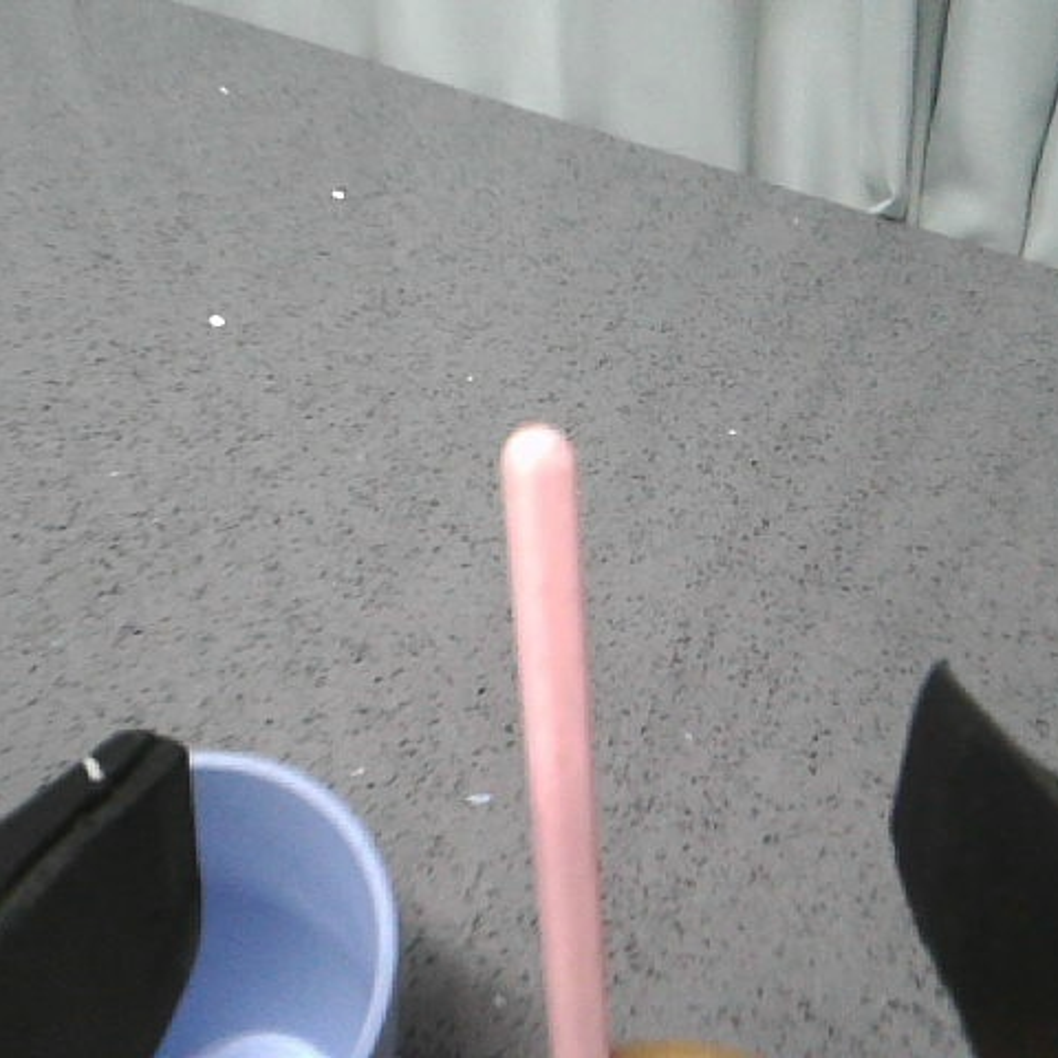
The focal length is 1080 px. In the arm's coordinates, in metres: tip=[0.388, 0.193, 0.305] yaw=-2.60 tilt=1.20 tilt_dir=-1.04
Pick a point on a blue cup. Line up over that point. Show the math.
Blue cup: pixel (296, 957)
Going straight down, the gripper lands at: (540, 966)
Offset right in the image: about -0.052 m
Offset up in the image: about 0.049 m
Image right, in the arm's axes = (cos(yaw), sin(yaw)) = (cos(-2.60), sin(-2.60)) = (-0.857, -0.516)
Image up, in the arm's axes = (-sin(yaw), cos(yaw)) = (0.516, -0.857)
Move = offset right * image right + offset up * image up = -0.052 * (-0.857, -0.516) + 0.049 * (0.516, -0.857) = (0.070, -0.015) m
Goal = tip + move = (0.388, 0.193) + (0.070, -0.015) = (0.458, 0.178) m
Distance to move = sqrt(0.070^2 + (-0.015)^2) = 0.072 m
Lined up already (within 0.02 m)? 0.072 >= 0.02, so no
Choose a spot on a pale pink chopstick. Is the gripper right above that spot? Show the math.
Pale pink chopstick: pixel (536, 461)
Going straight down, the gripper lands at: (540, 966)
Offset right in the image: about 0.000 m
Offset up in the image: about 0.028 m
Image right, in the arm's axes = (cos(yaw), sin(yaw)) = (cos(-2.60), sin(-2.60)) = (-0.857, -0.516)
Image up, in the arm's axes = (-sin(yaw), cos(yaw)) = (0.516, -0.857)
Move = offset right * image right + offset up * image up = 0.000 * (-0.857, -0.516) + 0.028 * (0.516, -0.857) = (0.014, -0.024) m
Goal = tip + move = (0.388, 0.193) + (0.014, -0.024) = (0.402, 0.169) m
Distance to move = sqrt(0.014^2 + (-0.024)^2) = 0.028 m
Lined up (within 0.02 m)? 0.028 >= 0.02, so no
